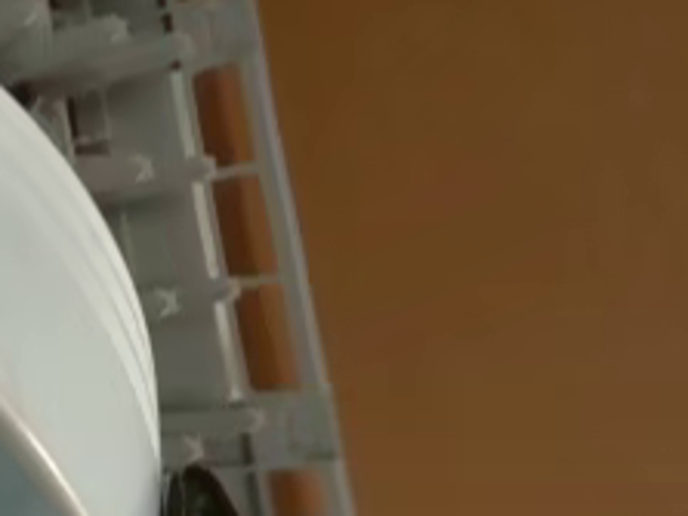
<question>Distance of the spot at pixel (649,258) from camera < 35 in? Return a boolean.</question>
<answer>true</answer>
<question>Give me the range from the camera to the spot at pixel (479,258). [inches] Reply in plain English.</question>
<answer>The spot at pixel (479,258) has a depth from the camera of 23.3 in.</answer>
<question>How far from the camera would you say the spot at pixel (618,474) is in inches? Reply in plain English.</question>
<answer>Judging by eye, the spot at pixel (618,474) is 22.8 in from the camera.</answer>
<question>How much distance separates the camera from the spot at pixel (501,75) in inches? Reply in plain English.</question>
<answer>In this image, the depth of the spot at pixel (501,75) is roughly 22.8 in.</answer>
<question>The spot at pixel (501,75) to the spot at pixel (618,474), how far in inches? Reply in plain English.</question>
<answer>Between the spot at pixel (501,75) and the spot at pixel (618,474), the distance is 8.7 in.</answer>
